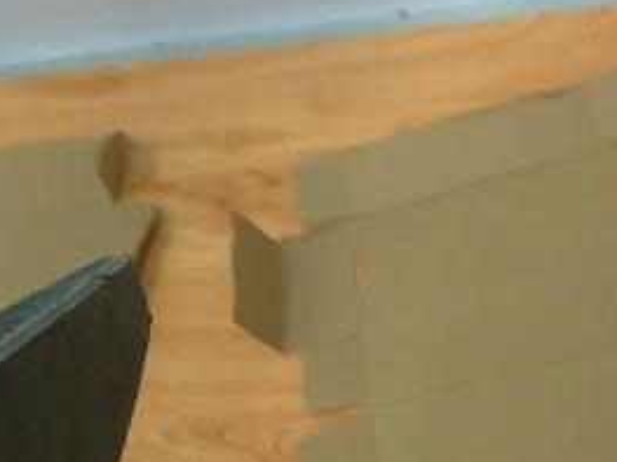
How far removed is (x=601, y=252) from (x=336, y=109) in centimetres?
24.5

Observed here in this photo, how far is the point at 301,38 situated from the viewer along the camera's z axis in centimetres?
81.6

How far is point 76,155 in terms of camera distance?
32.36 inches

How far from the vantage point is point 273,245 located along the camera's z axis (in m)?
0.704

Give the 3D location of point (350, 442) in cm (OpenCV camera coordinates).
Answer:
(2.7, 12.3, 59.9)

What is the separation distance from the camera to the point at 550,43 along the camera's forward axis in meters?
0.709

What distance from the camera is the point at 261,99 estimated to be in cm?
79.2

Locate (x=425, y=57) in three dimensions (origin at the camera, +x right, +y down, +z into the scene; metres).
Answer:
(0.090, -0.131, 0.749)

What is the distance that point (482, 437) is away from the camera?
0.566 meters

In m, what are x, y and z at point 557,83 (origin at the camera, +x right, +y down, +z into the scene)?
(0.175, -0.104, 0.686)

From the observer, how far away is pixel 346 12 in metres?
0.809

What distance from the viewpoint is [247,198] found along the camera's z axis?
2.427ft

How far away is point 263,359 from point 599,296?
0.706 ft

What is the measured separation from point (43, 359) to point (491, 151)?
57.9 cm

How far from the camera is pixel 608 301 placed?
0.580m

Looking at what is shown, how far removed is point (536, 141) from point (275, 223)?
19.0 cm

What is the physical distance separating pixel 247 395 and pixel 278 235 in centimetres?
11.9
